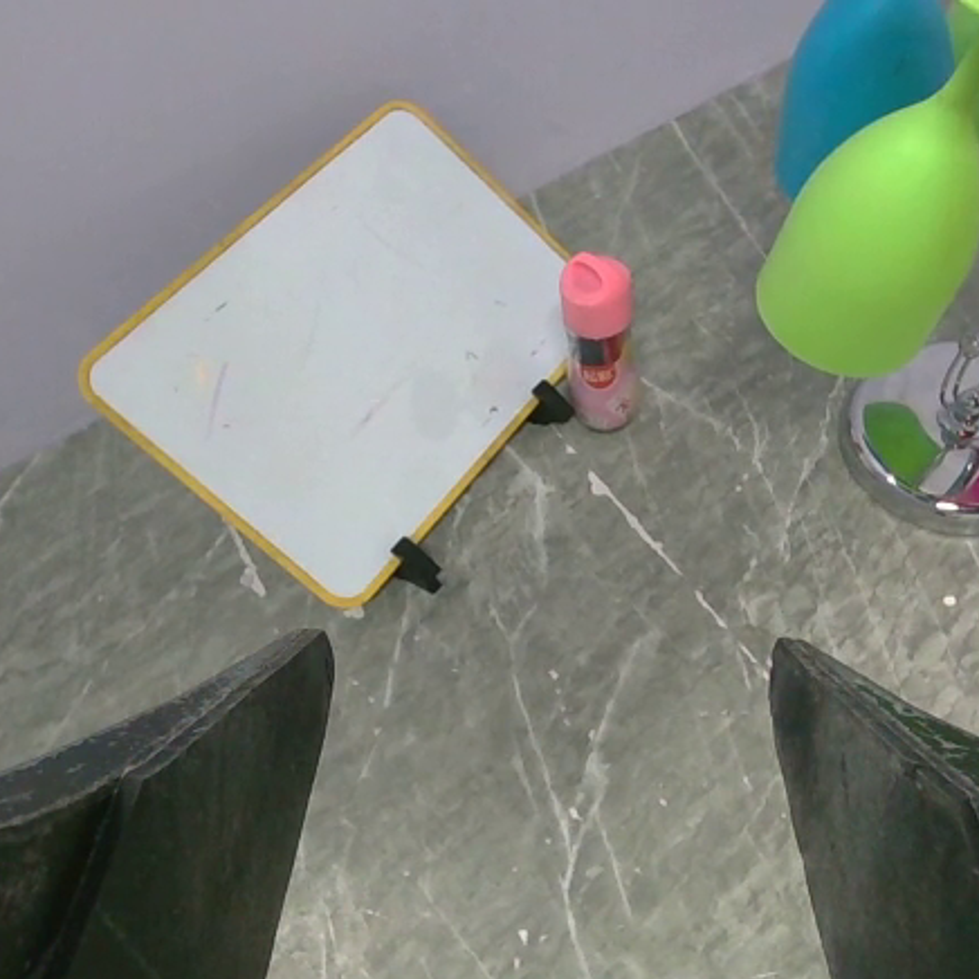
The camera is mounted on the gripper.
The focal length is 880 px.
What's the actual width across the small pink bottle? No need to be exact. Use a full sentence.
For the small pink bottle, the width is 0.04 m.

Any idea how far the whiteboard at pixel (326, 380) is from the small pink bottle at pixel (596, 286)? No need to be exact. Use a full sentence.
Taking depth into account, the whiteboard at pixel (326, 380) and the small pink bottle at pixel (596, 286) are 0.18 m apart.

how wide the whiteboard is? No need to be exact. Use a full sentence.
In reality, the whiteboard is 0.21 m wide.

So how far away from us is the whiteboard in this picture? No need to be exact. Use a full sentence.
The image puts the whiteboard at a depth of 0.55 m.

